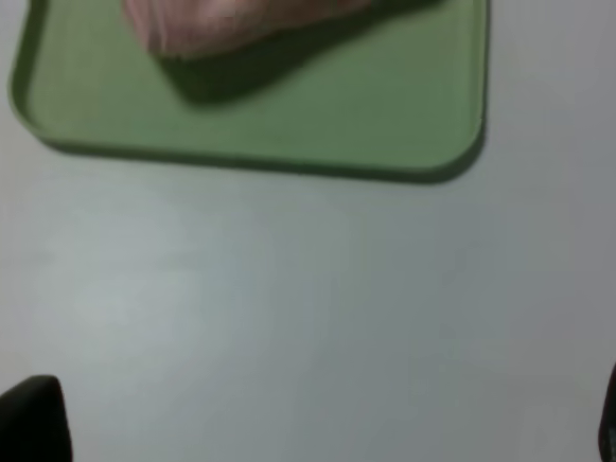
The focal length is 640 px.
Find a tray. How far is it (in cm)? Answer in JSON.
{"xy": [372, 92], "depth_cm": 35.9}
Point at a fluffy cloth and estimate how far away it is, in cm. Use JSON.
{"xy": [191, 29], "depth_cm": 34.1}
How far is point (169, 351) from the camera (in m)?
0.335
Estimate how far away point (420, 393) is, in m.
0.324
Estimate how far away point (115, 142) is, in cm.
36.1
